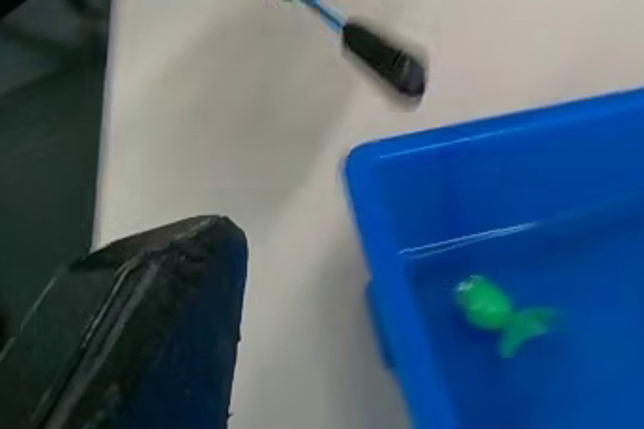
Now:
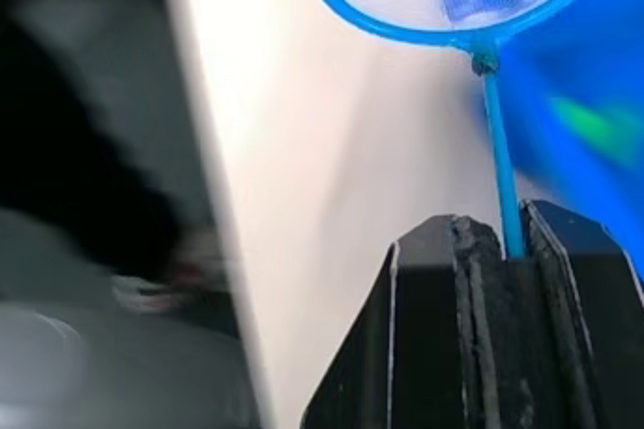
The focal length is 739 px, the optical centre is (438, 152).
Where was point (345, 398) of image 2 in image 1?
on the gripper
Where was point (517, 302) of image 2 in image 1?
on the gripper
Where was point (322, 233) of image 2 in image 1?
hidden
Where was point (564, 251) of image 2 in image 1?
on the gripper
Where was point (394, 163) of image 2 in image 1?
[270, 317]
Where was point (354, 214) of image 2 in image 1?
hidden
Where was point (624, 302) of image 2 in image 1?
on the gripper
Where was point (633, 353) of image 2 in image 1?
on the gripper
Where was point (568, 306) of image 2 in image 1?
on the gripper
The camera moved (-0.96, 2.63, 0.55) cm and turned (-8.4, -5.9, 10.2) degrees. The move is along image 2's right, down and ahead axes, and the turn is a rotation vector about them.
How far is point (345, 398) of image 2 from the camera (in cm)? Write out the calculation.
Match in image 1: it moves with the camera, so can't triangulate
Depth ~ 6.3 cm
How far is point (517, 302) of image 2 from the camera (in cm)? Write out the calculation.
Match in image 1: it moves with the camera, so can't triangulate
Depth ~ 7.3 cm
